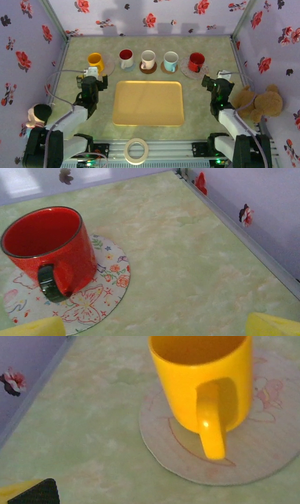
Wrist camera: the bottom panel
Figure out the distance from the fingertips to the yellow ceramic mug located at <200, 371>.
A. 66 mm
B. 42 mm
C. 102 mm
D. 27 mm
C.
